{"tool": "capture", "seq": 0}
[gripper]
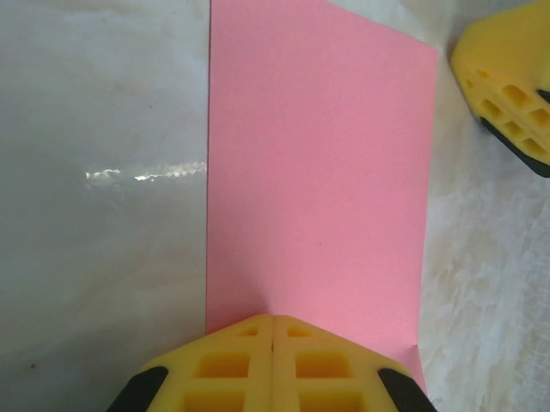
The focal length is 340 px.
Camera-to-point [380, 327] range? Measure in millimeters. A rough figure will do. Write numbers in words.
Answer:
one hundred sixteen millimetres
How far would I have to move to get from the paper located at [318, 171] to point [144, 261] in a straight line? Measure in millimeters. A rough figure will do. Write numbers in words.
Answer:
forty-nine millimetres
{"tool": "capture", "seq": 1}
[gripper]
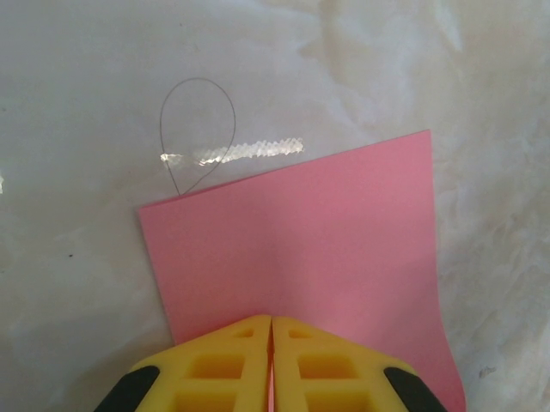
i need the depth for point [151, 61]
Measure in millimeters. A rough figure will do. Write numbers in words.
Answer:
sixty-eight millimetres
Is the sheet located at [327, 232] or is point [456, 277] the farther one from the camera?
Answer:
point [456, 277]
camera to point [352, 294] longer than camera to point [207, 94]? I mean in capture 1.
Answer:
yes
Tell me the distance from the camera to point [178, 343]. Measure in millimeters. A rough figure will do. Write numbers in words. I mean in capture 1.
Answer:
eighty-two millimetres
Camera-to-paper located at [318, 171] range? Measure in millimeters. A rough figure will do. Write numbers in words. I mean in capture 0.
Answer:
eighty-nine millimetres
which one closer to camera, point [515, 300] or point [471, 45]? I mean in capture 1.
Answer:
point [471, 45]
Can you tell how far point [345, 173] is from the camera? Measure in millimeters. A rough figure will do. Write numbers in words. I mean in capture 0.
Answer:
ninety-five millimetres
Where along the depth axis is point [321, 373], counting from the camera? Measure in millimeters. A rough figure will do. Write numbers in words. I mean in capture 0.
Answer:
seventy-three millimetres
